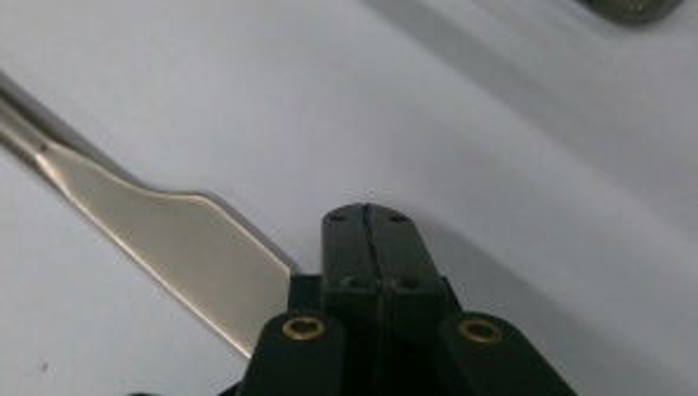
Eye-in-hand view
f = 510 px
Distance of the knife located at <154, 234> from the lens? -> Close to 11.3 centimeters.
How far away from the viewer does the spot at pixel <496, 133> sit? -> The camera is 11.4 centimeters from the spot at pixel <496, 133>.
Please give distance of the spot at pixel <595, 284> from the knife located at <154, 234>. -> Around 9.4 centimeters, point to point.
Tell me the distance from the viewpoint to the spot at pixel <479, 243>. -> About 10.9 centimeters.
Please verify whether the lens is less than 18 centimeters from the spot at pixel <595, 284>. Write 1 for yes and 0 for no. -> 1
